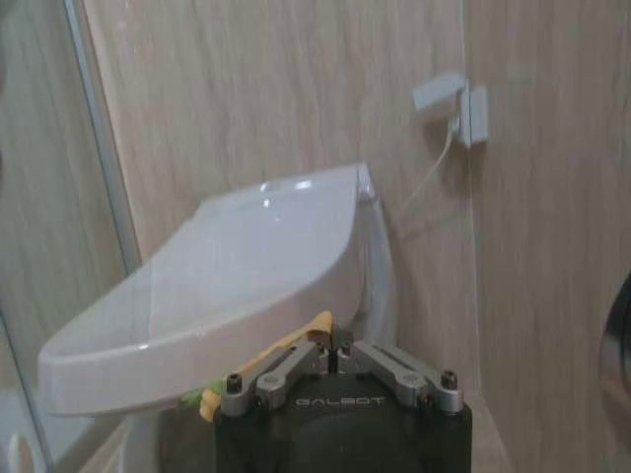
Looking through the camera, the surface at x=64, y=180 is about 35.7in away.
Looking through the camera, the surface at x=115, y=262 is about 41.5in away.
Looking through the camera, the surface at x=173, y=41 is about 36.8in away.
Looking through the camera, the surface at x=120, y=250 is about 41.8in away.
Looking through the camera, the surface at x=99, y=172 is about 39.4in away.
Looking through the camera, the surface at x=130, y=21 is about 37.1in away.
